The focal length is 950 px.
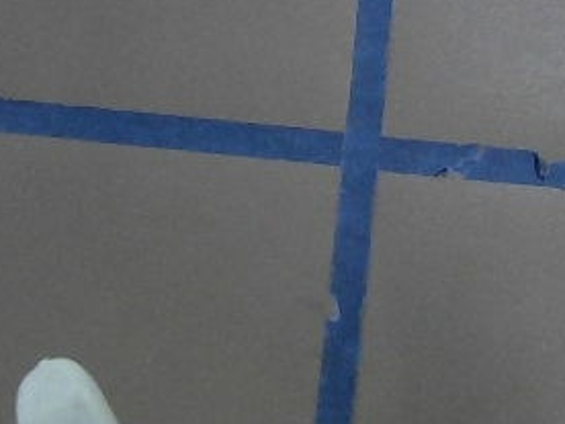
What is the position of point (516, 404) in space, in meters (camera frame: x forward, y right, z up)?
(0.238, 0.060, -0.049)

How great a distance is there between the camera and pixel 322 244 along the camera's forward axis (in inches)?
9.86

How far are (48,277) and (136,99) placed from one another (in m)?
0.054

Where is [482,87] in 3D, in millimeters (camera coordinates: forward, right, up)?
(260, 55, 34)

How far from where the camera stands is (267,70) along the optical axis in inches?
10.39

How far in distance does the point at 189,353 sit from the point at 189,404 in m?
0.013

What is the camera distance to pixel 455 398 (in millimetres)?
239

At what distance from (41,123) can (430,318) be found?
0.117 meters

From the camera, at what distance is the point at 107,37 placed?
0.268 m

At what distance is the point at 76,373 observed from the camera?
0.174 metres

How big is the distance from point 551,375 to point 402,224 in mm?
55

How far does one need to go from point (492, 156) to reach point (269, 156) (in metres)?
0.060

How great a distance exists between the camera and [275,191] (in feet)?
0.836

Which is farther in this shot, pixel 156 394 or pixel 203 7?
pixel 203 7

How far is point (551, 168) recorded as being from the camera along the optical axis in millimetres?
254

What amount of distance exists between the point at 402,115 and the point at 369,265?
43 millimetres

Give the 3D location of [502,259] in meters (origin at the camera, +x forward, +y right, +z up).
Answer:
(0.248, 0.058, -0.012)

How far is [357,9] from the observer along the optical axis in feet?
0.878

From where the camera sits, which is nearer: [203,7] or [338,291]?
[338,291]

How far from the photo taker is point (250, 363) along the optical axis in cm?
24.3
